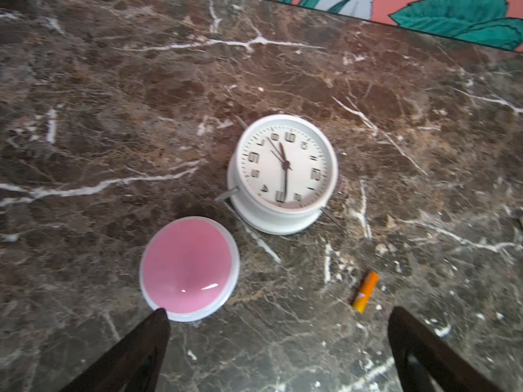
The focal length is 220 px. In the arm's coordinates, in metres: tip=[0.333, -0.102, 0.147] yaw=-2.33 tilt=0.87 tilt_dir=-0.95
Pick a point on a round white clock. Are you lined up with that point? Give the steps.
Round white clock: at (285, 172)
Going straight down, the gripper lands at: (244, 302)
Gap right in the picture ≈ 0.030 m
Gap up in the picture ≈ 0.110 m
Picture right, in the arm's axes = (cos(yaw), sin(yaw)) = (cos(-2.33), sin(-2.33)) = (-0.688, -0.725)
Picture up, in the arm's axes = (-sin(yaw), cos(yaw)) = (0.725, -0.688)
Move = gap right × picture right + gap up × picture up = 0.030 × (-0.688, -0.725) + 0.110 × (0.725, -0.688) = (0.059, -0.097) m
New position = tip + move = (0.333, -0.102) + (0.059, -0.097) = (0.392, -0.199) m
Length of the move = √(0.059² + (-0.097)²) = 0.114 m
Lined up (within 0.02 m)? 0.114 ≥ 0.02, so no
